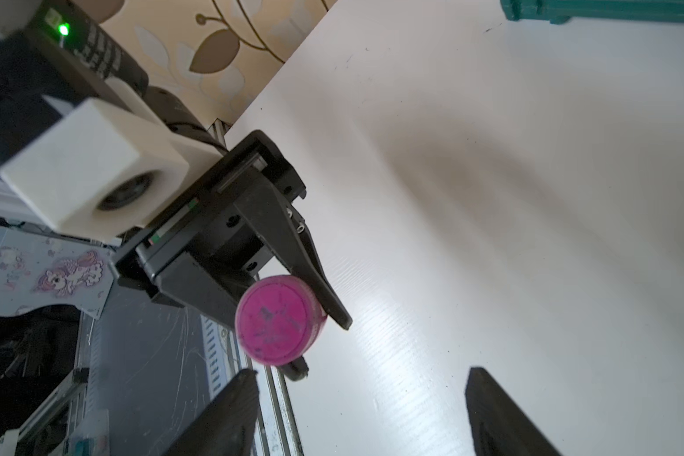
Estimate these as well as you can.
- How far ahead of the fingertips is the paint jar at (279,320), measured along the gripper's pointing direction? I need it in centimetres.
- Approx. 4.2 centimetres
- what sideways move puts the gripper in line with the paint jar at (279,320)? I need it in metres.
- 0.037 metres left
